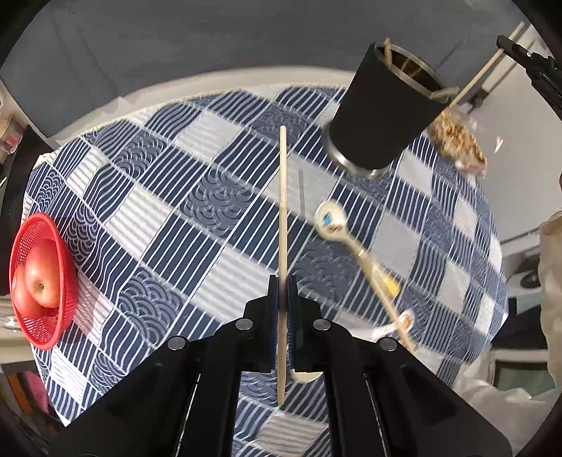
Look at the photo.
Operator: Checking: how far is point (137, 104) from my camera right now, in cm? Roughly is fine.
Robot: 29 centimetres
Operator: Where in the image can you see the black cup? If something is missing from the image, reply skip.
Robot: (383, 113)
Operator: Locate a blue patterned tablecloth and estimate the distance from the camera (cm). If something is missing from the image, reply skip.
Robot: (169, 211), 23 centimetres
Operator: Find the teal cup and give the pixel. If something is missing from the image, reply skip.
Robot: skip
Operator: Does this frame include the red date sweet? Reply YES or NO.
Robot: NO
